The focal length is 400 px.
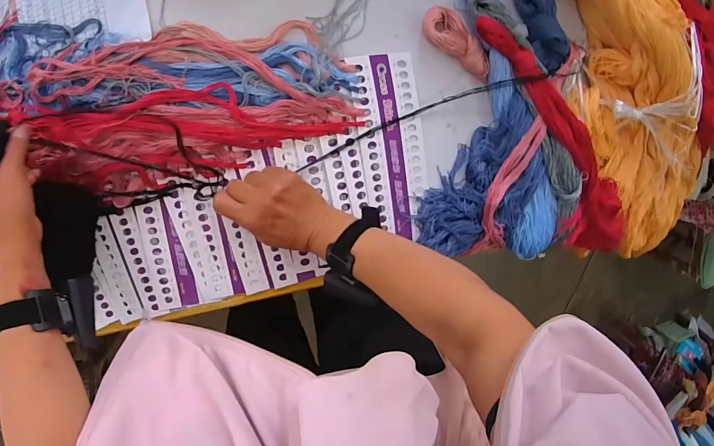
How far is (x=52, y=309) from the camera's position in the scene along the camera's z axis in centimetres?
26.0

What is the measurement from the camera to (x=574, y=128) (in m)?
0.495

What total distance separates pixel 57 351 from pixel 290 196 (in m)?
0.277

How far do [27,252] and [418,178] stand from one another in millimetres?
446

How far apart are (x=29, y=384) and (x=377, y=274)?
0.321m

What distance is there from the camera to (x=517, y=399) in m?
0.188

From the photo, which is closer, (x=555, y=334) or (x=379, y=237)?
(x=555, y=334)

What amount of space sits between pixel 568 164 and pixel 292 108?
390 mm

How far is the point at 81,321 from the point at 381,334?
35.7cm

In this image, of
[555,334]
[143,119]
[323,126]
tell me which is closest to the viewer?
[555,334]

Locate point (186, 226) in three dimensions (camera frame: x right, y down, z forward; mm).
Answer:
(-200, 1, 444)

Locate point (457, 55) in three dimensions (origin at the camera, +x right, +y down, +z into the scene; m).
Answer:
(0.135, -0.210, 0.465)

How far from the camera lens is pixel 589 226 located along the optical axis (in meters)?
0.606

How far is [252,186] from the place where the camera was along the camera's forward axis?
0.425 m

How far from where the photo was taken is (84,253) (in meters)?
0.392

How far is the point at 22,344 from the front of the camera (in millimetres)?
214

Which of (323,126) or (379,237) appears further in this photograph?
(323,126)

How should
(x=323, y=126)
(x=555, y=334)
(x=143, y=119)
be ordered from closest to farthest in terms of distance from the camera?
(x=555, y=334) → (x=143, y=119) → (x=323, y=126)

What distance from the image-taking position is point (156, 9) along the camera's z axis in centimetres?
36.9

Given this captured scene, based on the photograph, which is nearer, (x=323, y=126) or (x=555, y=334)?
(x=555, y=334)

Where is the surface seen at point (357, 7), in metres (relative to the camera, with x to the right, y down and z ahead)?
(0.017, -0.259, 0.435)

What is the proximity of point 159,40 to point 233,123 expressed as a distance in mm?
132

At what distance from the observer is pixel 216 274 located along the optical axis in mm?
471
